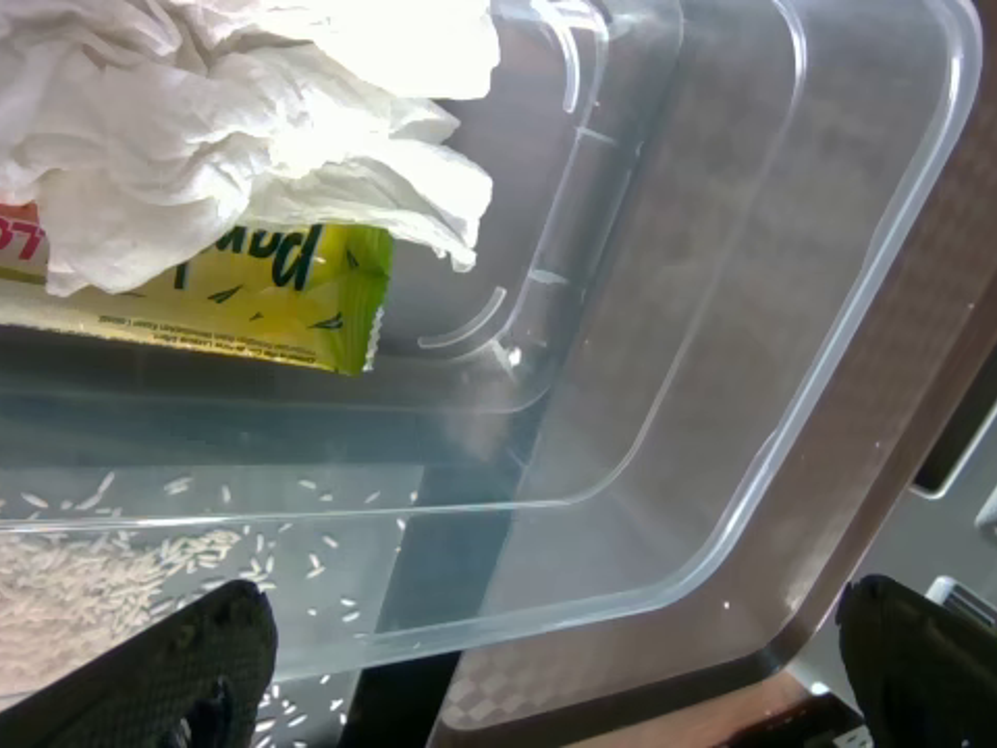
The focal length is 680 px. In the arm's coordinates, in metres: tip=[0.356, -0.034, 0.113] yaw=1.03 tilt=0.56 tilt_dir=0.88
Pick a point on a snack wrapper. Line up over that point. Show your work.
Snack wrapper: pixel (277, 298)
Where the gripper would land: (353, 350)
Gap right in the picture ~ -0.013 m
Gap up in the picture ~ 0.014 m
Picture right, in the arm's axes = (cos(yaw), sin(yaw)) = (cos(1.03), sin(1.03)) = (0.515, 0.857)
Picture up, in the arm's axes = (-sin(yaw), cos(yaw)) = (-0.857, 0.515)
Move = gap right * picture right + gap up * picture up = -0.013 * (0.515, 0.857) + 0.014 * (-0.857, 0.515) = (-0.019, -0.004) m
Goal = tip + move = (0.356, -0.034) + (-0.019, -0.004) = (0.337, -0.038) m
Length of the move = sqrt((-0.019)**2 + (-0.004)**2) = 0.019 m
Already lined up (within 0.02 m)? 0.019 < 0.02, so yes
